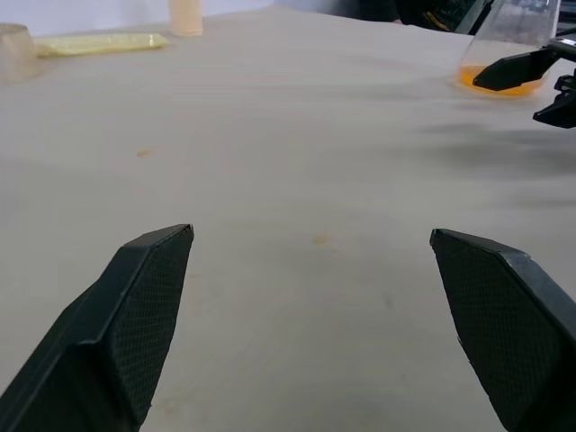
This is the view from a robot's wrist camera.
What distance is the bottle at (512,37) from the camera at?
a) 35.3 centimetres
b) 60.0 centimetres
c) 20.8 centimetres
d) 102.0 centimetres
a
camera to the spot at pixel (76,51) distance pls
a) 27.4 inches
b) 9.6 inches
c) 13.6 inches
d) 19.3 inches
d
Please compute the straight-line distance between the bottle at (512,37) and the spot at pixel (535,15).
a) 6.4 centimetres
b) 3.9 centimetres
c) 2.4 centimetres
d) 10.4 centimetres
c
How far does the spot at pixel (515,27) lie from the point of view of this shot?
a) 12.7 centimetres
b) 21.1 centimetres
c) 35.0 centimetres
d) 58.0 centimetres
c
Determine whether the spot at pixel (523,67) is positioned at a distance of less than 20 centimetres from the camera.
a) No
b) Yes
a
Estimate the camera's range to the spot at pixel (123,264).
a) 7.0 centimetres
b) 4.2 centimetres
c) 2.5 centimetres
a
